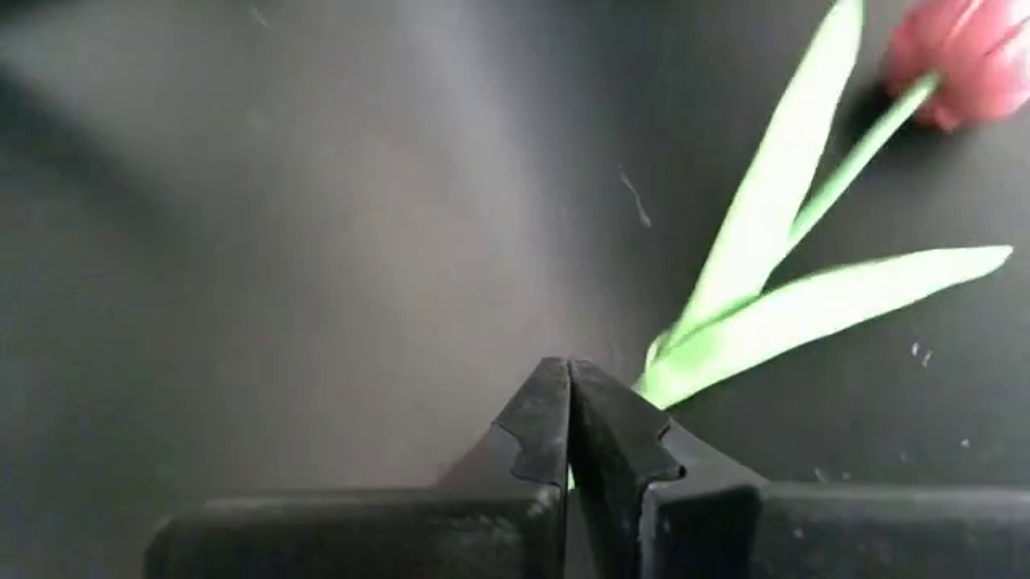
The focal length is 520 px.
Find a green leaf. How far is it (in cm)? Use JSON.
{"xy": [789, 324], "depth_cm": 13.4}
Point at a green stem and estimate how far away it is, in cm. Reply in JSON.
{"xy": [921, 90], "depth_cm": 14.2}
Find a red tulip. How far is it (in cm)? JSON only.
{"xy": [959, 39], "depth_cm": 13.6}
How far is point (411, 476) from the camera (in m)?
0.137
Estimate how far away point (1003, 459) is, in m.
0.116
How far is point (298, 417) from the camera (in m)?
0.148
